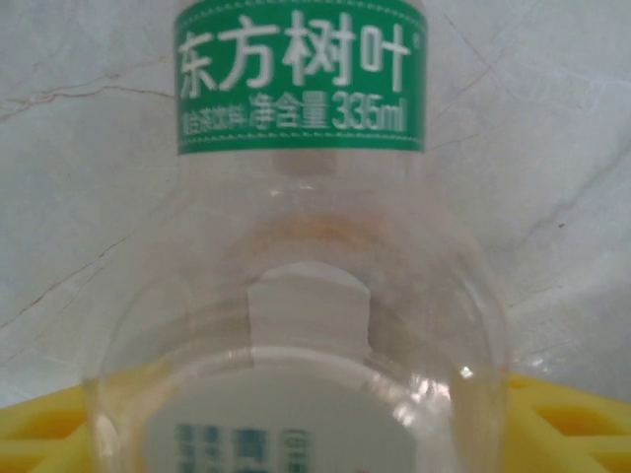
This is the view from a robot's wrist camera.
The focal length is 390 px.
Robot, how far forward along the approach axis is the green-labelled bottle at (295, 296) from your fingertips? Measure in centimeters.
1.0 cm

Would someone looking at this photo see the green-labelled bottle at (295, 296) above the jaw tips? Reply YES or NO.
YES

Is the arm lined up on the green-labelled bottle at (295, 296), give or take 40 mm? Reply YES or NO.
YES

